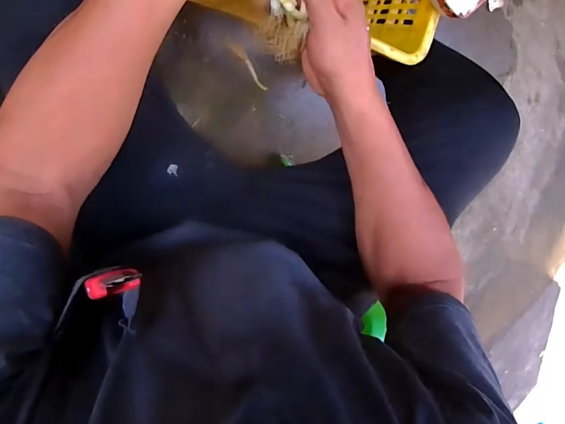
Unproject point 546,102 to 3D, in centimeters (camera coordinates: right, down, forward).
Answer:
(90.7, -31.1, 118.1)

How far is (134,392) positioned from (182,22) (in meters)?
0.744

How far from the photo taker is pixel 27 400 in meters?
0.167

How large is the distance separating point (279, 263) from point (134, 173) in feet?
0.517

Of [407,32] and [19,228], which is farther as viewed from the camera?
[407,32]

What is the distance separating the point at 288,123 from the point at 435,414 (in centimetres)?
76.2

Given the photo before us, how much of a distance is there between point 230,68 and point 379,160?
0.543 metres

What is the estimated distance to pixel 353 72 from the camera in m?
0.349

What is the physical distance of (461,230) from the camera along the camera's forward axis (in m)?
1.234

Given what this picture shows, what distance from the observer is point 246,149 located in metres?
0.916

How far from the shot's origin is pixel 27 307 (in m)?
0.204

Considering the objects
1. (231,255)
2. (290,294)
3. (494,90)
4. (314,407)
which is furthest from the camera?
(494,90)

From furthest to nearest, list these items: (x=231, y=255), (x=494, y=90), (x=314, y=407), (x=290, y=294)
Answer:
(x=494, y=90) > (x=231, y=255) > (x=290, y=294) > (x=314, y=407)

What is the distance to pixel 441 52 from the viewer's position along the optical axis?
59.3 cm

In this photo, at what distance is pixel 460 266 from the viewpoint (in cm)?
41.1

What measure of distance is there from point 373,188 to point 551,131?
4.011ft

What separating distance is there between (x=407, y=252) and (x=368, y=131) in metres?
0.125

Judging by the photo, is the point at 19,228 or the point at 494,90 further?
the point at 494,90

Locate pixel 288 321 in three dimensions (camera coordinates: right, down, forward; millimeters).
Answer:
(6, 79, 293)

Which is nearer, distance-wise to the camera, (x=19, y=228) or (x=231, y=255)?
(x=19, y=228)

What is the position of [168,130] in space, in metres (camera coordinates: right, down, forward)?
(-0.114, -0.080, 0.402)

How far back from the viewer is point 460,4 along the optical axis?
0.487 m

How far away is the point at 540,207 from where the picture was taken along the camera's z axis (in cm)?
136.5
